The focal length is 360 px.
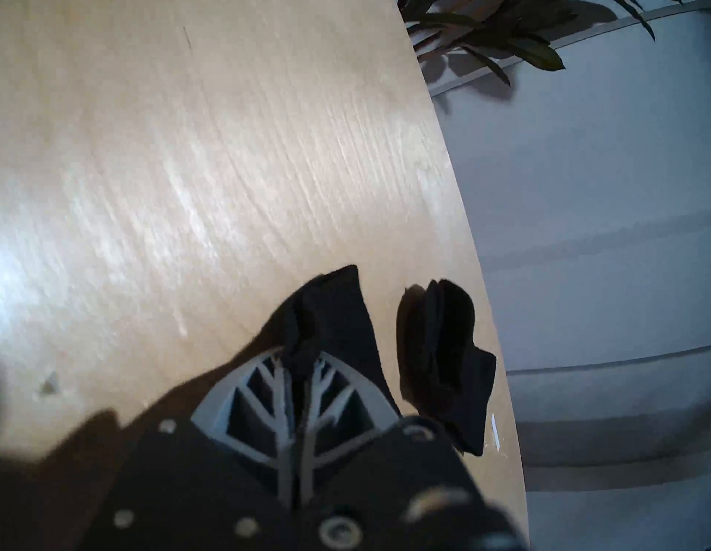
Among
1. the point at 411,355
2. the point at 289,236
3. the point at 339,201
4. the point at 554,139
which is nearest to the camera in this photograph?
the point at 289,236

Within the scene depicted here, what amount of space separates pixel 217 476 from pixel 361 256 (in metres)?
0.141

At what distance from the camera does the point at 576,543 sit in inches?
73.26

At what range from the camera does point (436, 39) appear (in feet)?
4.269

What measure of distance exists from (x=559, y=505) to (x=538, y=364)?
2.967 feet

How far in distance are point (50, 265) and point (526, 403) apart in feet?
7.328

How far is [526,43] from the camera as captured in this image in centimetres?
117.9

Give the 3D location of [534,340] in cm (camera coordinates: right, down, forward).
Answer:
(79.6, 28.8, 162.6)

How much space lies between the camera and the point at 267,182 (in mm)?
135

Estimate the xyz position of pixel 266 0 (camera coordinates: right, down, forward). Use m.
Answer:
(-0.041, -0.135, 0.154)

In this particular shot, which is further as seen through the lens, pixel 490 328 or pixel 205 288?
pixel 490 328

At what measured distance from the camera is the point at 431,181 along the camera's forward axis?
321 millimetres

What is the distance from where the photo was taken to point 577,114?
1.401m

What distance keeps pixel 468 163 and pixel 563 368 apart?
43.64 inches

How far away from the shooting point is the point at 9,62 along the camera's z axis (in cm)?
5.9

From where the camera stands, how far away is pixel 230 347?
0.355 ft

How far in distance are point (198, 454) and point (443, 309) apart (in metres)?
0.166

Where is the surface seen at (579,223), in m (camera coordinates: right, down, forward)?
(0.968, -0.218, 1.541)

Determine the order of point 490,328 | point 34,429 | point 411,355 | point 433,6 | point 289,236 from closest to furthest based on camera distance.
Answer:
point 34,429 → point 289,236 → point 411,355 → point 490,328 → point 433,6

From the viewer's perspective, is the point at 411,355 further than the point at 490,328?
No

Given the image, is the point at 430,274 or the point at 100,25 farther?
the point at 430,274

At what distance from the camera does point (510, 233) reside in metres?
1.679

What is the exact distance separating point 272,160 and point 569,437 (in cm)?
232.0
